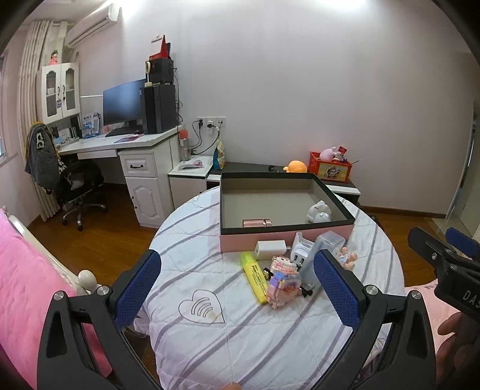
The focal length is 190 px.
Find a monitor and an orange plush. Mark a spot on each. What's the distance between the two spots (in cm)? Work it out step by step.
Monitor: at (122, 104), depth ≈ 126.6 cm
Orange plush: at (295, 167), depth ≈ 125.8 cm
Gap across the image ≈ 155.8 cm
Depth gap = 126.6 - 125.8 = 0.8 cm
Total distance = sqrt(gap across the image^2 + depth gap^2) = sqrt(155.8^2 + 0.8^2) = 155.8 cm
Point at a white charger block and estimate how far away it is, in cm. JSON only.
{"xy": [265, 249], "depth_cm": 30.3}
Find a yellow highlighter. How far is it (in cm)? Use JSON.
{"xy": [254, 272], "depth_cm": 28.1}
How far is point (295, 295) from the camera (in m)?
0.25
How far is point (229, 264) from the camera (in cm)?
30.8
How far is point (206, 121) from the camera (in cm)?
144.0
